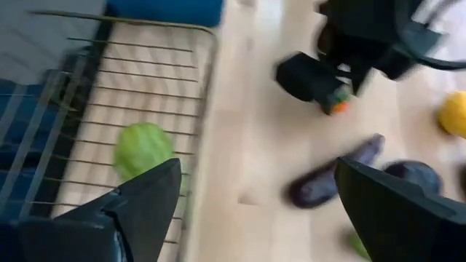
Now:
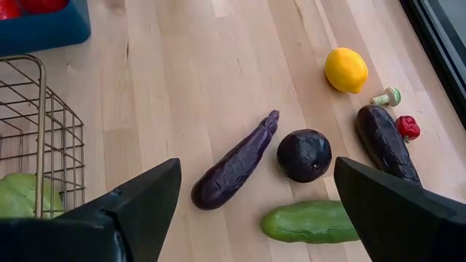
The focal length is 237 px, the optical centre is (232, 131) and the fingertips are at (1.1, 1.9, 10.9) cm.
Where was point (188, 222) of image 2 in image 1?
[276, 212]
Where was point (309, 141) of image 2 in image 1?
[420, 172]
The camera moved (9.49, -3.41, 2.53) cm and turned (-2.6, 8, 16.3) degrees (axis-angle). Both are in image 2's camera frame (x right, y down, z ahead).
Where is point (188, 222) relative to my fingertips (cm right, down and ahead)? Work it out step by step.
In image 1: (276, 212)
Lens distortion: small
Without the rotation = (276, 212) rotated by (2.6, -8, -16.3) degrees = (261, 188)
Parallax in x = 261 - 188 = 73 px
Pixels from centre = 261 - 232 = 29 px
Depth = (focal length · move right - pixels from centre · move ahead) / parallax = (237 · 9.49 - 29 · 2.53) / 73 = (2249.13 - 73.37) / 73 = 2175.76 / 73 = 29.8 cm
Right of the camera = (x - centre x) · depth / focal length = (188 - 232) · 29.8 / 237 = -5.5 cm
Down from the camera = (y - centre y) · depth / focal length = (222 - 131) · 29.8 / 237 = 11.4 cm
From the fingertips = (right, down, depth) - fingertips = (-5.5, 11.4, 29.8) - (1.1, 1.9, 10.9) = (-6.6, 9.5, 18.9) cm
Would closing now pinch that exact spot? no
